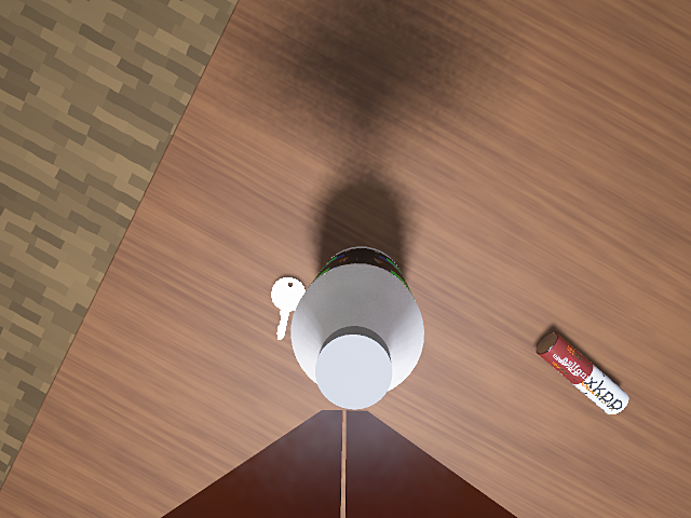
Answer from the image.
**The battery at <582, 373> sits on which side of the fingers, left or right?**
right

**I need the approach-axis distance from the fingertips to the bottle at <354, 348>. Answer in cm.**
roughly 4.2 cm

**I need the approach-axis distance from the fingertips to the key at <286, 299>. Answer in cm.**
roughly 22.1 cm

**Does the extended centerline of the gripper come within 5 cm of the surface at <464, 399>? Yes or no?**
no

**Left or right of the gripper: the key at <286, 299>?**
left

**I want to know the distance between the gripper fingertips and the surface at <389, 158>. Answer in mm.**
roughly 244 mm

